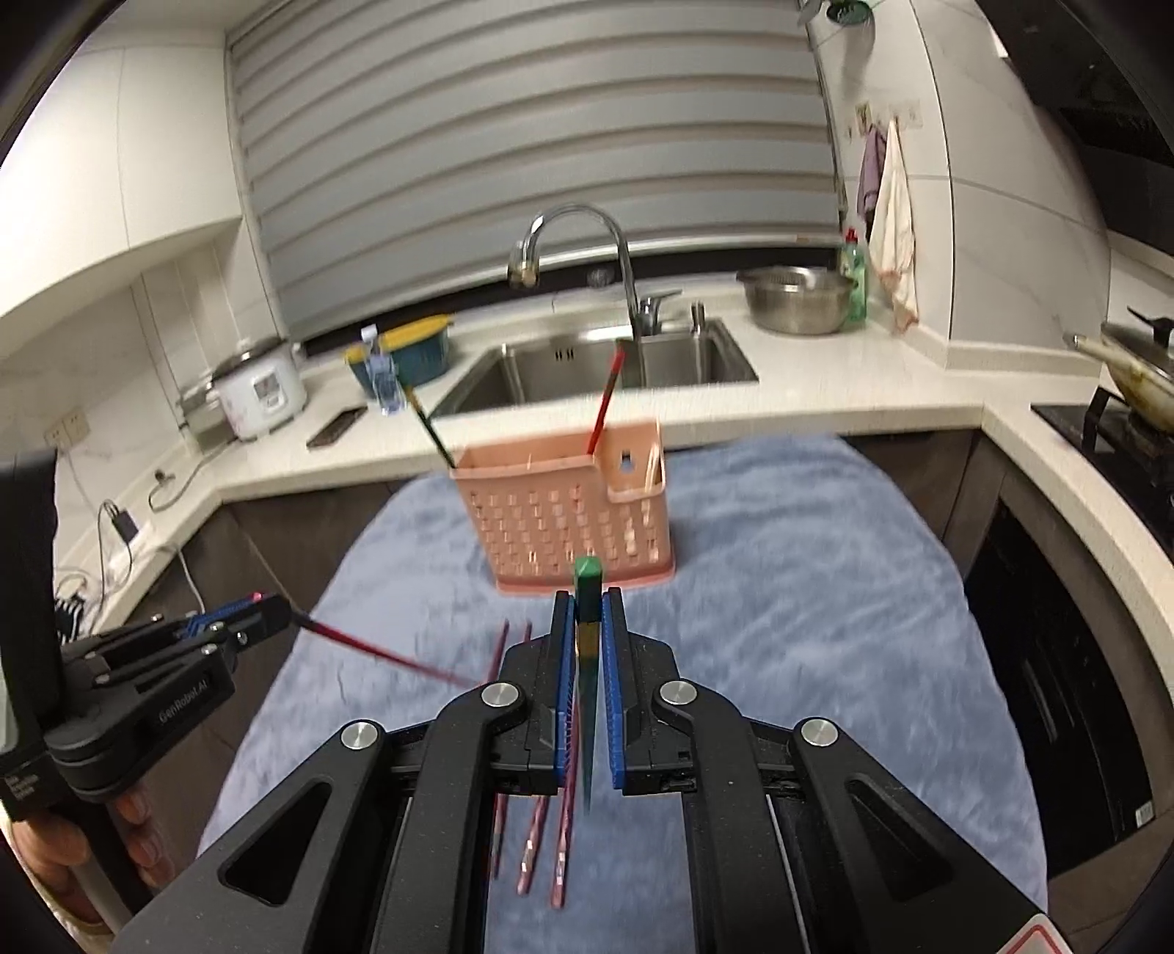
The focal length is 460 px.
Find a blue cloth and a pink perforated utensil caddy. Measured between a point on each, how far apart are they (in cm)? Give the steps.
Blue cloth: pixel (808, 597), depth ≈ 36.7 cm
Pink perforated utensil caddy: pixel (544, 505), depth ≈ 38.9 cm
Offset in the image plane ≈ 25.0 cm
Depth offset = 38.9 - 36.7 = 2.2 cm
Distance = √(offset in the image plane² + depth offset²) = √(25.0² + 2.2²) = 25.1 cm
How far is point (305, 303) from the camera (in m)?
1.142
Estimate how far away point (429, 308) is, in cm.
117.7
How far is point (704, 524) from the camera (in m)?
0.479
